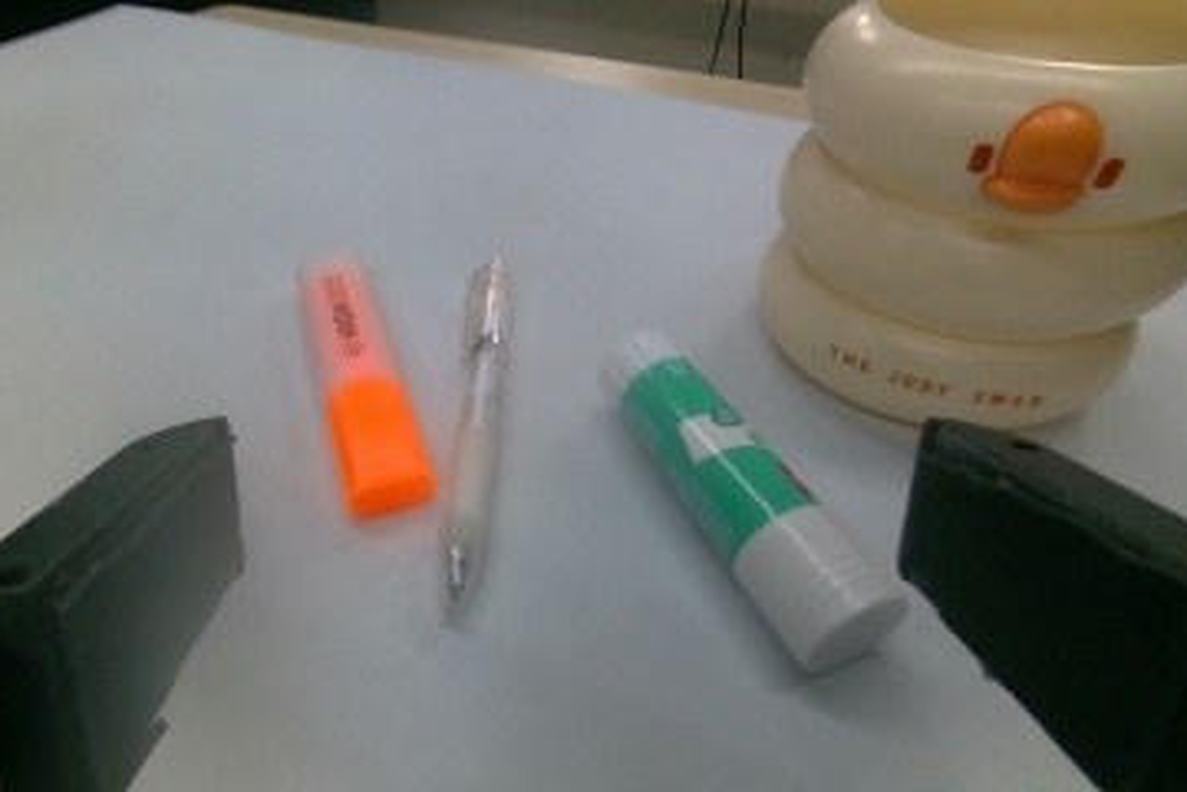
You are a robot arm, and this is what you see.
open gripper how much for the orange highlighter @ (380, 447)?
0.022m wide.

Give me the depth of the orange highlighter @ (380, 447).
Roughly 0.192m from the viewpoint.

